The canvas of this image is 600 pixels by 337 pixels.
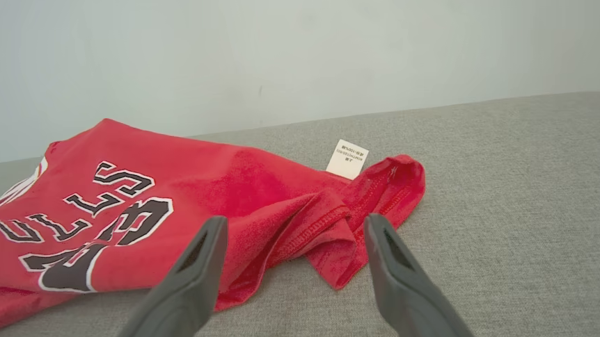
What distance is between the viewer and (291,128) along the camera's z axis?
1.332 ft

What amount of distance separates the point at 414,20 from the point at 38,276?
54.5 centimetres

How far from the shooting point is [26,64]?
609 mm

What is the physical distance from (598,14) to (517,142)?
386mm

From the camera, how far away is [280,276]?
20.2cm

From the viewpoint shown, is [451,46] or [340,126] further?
[451,46]

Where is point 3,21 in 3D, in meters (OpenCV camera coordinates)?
(-0.496, -0.247, 0.574)

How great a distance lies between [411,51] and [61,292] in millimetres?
536

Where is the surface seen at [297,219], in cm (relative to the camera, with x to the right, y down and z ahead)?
(-0.1, 2.8, 18.6)

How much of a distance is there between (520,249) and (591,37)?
20.26 inches

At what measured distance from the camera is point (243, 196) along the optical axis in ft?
0.808

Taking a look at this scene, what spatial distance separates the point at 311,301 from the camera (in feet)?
0.607

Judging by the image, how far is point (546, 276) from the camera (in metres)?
0.175

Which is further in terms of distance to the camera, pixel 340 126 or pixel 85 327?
pixel 340 126

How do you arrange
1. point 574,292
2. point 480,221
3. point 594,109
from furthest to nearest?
point 594,109, point 480,221, point 574,292

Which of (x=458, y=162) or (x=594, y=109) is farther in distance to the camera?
(x=594, y=109)

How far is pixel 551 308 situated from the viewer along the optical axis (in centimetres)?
16.1

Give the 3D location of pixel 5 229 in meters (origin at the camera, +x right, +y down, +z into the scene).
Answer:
(-0.207, 0.043, 0.236)

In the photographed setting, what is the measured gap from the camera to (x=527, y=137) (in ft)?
0.991

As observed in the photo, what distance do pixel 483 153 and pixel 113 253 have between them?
0.924 feet

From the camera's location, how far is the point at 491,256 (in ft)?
0.628

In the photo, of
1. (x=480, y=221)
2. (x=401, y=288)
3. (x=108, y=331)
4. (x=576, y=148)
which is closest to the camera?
(x=401, y=288)

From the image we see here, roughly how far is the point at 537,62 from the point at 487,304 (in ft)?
1.707
